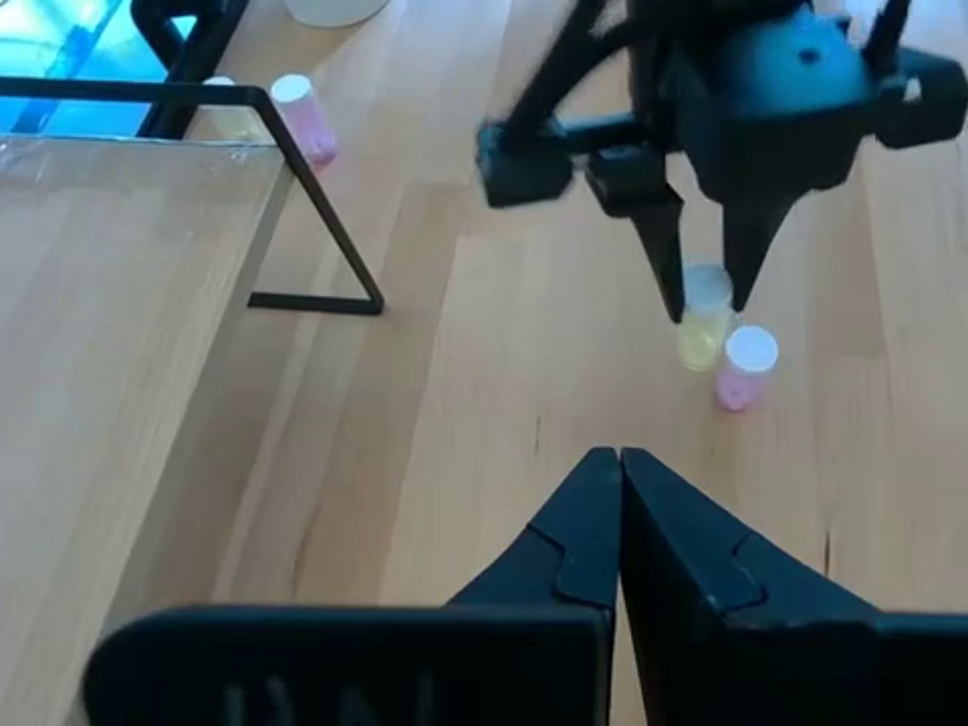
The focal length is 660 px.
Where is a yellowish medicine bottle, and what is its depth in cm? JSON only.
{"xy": [702, 329], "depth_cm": 31.9}
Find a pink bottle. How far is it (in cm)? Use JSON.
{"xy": [743, 364], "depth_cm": 33.4}
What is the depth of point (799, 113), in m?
0.187
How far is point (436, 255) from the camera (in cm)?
45.3
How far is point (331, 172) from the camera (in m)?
0.494
